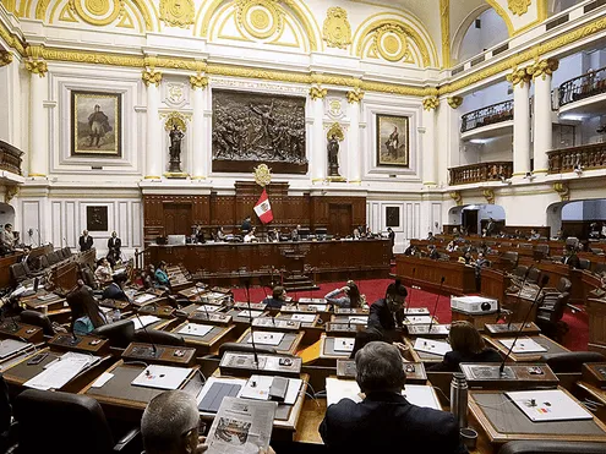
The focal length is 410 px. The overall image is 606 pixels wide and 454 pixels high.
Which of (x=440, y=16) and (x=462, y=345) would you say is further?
(x=440, y=16)

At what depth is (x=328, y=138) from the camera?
55.0 feet

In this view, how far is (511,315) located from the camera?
5994 millimetres

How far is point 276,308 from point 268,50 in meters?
13.2

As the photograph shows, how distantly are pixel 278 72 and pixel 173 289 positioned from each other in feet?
36.2

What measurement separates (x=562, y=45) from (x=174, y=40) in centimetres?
1266

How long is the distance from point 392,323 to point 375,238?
10.5m

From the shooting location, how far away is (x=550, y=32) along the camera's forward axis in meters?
13.8

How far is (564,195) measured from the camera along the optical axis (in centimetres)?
1379

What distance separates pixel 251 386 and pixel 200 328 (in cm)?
181

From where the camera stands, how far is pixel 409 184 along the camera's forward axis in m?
18.6

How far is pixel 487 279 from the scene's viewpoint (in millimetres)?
9481

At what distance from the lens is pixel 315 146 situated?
16.5m

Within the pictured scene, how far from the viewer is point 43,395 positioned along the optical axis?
6.34 feet

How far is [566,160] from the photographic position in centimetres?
1366

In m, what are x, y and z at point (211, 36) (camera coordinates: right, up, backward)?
(-3.42, 7.09, -15.20)

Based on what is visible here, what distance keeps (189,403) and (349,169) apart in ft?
52.9

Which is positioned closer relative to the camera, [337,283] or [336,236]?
[337,283]

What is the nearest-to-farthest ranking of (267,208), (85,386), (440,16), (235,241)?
(85,386) < (235,241) < (267,208) < (440,16)

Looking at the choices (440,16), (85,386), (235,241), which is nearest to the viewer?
(85,386)

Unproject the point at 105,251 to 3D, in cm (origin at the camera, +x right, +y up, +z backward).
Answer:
(-679, -84, -1382)

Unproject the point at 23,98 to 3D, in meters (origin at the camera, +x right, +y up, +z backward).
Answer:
(-9.08, 4.18, -12.87)

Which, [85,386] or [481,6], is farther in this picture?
[481,6]
